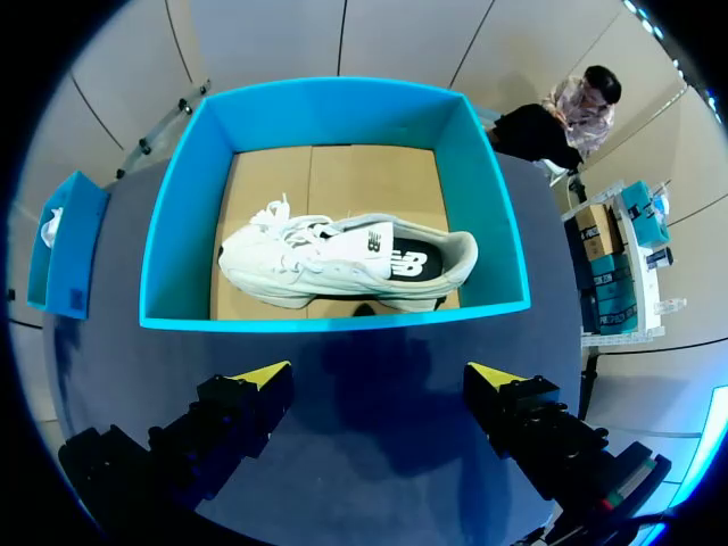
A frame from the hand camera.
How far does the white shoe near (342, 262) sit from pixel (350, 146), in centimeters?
25.6
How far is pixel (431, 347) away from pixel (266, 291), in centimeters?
22.2
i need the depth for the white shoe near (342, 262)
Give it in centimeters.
20.2
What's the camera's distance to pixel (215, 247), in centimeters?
28.6
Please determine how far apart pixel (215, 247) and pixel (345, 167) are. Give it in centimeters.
23.1
